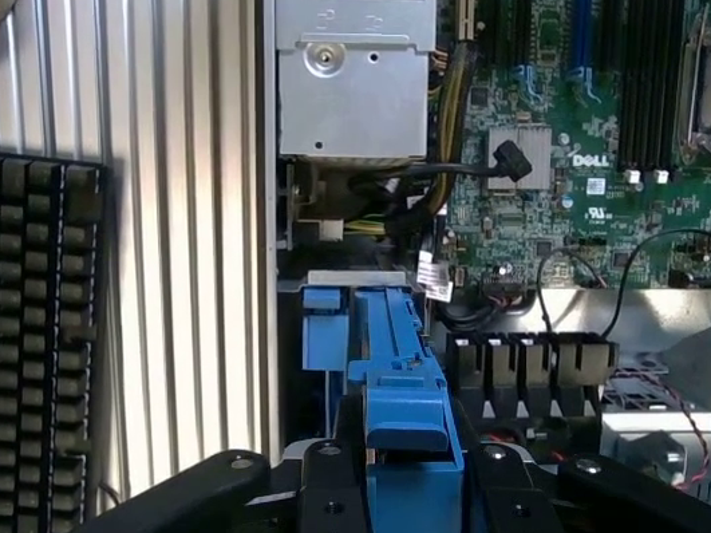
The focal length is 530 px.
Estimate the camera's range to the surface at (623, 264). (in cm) 38.9 cm
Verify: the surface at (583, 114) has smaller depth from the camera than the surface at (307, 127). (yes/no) no
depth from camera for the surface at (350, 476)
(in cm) 9.6 cm
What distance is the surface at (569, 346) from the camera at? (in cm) 31.8 cm
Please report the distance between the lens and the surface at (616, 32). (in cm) 36.1 cm
